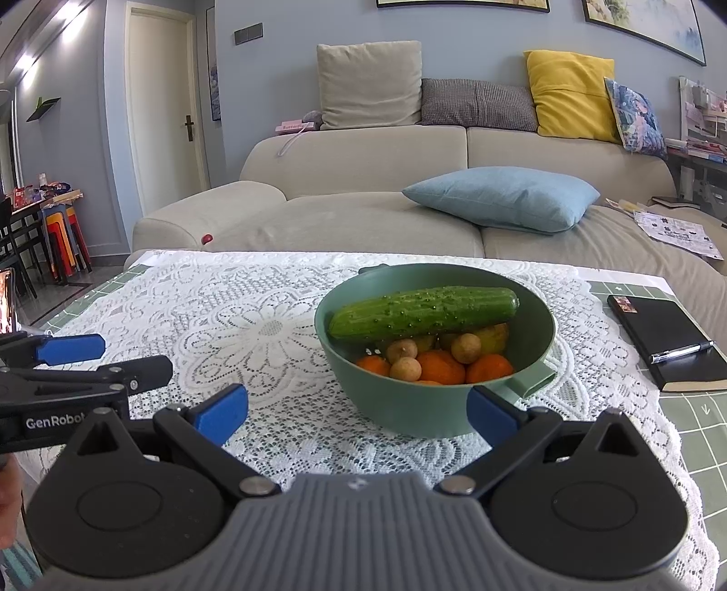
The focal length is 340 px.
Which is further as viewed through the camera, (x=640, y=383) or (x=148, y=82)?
(x=148, y=82)

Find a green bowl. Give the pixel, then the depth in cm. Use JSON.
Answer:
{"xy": [423, 409], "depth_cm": 20.4}

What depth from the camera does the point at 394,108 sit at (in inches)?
48.38

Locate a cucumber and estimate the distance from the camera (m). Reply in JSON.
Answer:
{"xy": [423, 313], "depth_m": 0.266}

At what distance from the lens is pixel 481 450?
0.765 feet

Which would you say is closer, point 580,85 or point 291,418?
point 291,418

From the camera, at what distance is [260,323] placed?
424mm

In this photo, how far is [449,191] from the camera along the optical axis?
30.71 inches

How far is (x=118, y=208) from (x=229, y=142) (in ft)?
3.597

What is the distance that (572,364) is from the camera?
0.305m

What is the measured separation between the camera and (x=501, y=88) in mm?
1102

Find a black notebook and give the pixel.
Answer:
(668, 339)

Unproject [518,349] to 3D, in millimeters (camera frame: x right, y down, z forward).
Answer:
(141, 38, 276)

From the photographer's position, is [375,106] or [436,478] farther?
[375,106]

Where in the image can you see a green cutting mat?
(700, 437)

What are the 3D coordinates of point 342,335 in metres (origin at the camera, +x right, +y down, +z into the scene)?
(-0.013, 0.024, 0.279)

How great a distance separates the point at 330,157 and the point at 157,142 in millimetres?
1917

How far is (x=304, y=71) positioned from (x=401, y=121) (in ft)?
1.853

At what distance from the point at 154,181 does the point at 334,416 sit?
2.782 metres

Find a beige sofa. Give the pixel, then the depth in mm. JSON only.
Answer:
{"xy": [364, 214], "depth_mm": 851}

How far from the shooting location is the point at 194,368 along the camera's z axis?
34.9cm

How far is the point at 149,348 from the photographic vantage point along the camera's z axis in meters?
0.390
